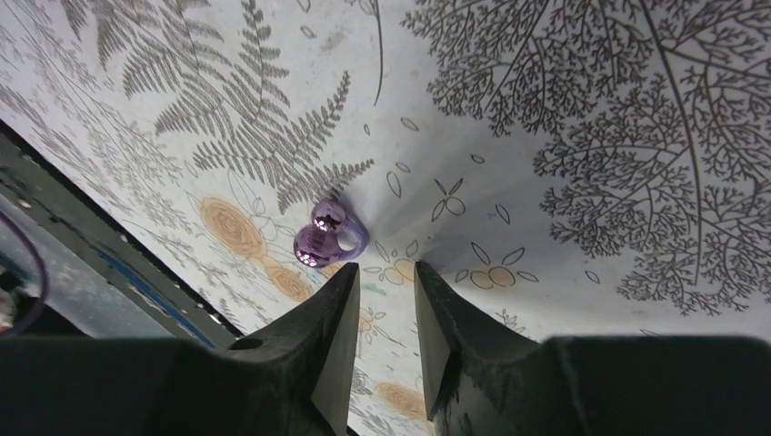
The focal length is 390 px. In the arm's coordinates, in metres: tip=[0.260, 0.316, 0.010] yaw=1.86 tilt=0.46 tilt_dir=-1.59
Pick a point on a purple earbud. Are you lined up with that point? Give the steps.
Purple earbud: at (319, 252)
Spot straight below the gripper: (395, 258)
Offset right in the picture ~ -0.026 m
Offset up in the picture ~ 0.004 m
Picture right, in the arm's axes = (cos(yaw), sin(yaw)) = (cos(1.86), sin(1.86)) = (-0.285, 0.958)
Picture up, in the arm's axes = (-sin(yaw), cos(yaw)) = (-0.958, -0.285)
Move = offset right * picture right + offset up * picture up = -0.026 * (-0.285, 0.958) + 0.004 * (-0.958, -0.285) = (0.004, -0.026) m
Target = tip + move = (0.260, 0.316) + (0.004, -0.026) = (0.264, 0.290) m
Length of the move = sqrt(0.004**2 + (-0.026)**2) = 0.026 m
Lined up (within 0.02 m)? 0.026 >= 0.02, so no
